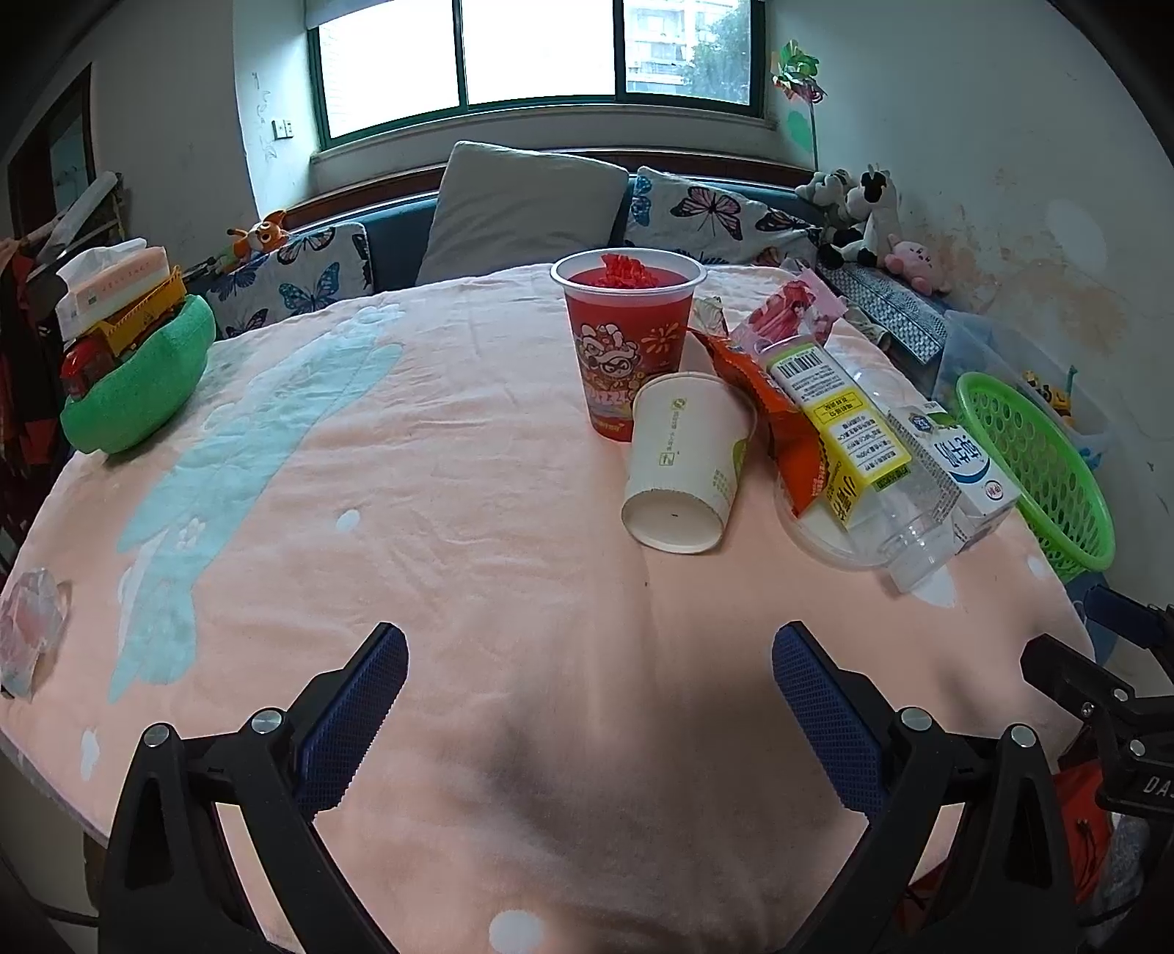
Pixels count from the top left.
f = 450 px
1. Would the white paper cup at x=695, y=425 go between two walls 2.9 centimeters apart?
nope
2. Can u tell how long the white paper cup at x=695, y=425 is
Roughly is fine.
10 centimeters
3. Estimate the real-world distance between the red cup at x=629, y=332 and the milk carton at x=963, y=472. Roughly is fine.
24 centimeters
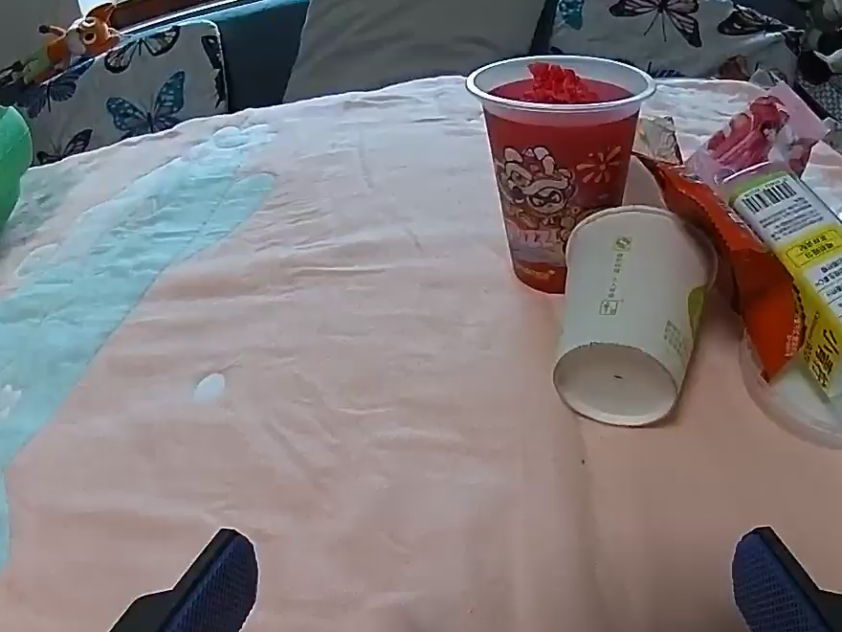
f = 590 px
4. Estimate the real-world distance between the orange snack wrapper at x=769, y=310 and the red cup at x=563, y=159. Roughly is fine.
12 centimeters
